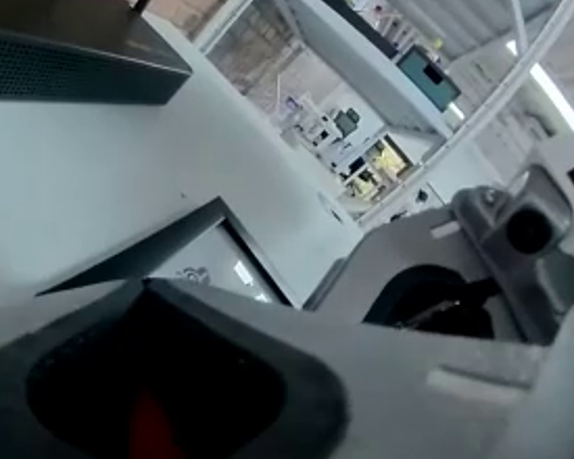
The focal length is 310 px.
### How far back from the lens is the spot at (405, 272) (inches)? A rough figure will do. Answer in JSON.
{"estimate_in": 6}

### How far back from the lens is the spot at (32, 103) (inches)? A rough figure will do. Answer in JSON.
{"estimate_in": 5}

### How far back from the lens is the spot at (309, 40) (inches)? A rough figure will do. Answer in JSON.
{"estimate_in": 48}

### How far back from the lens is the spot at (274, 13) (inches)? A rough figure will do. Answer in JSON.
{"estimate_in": 40}

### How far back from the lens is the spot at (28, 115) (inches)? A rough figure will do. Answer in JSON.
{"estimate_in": 5}

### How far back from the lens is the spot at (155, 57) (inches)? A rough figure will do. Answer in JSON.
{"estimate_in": 8}

